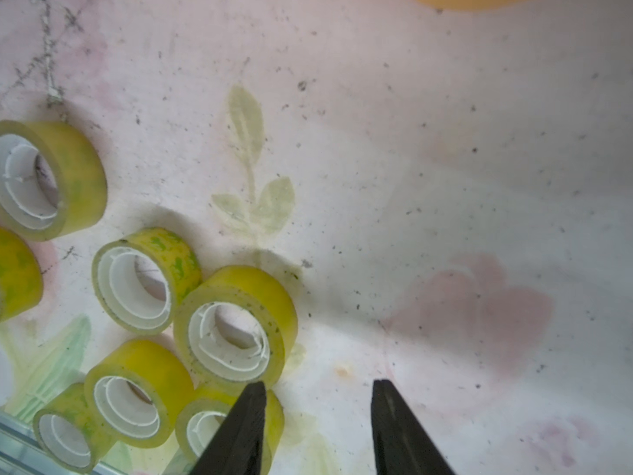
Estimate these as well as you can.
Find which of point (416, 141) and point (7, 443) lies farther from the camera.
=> point (7, 443)
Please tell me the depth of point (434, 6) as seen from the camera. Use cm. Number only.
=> 8.5
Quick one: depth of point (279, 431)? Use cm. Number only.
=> 14.2
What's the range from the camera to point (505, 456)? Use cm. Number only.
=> 12.4
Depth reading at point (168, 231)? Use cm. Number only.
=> 12.7
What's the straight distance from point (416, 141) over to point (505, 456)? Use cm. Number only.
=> 12.7
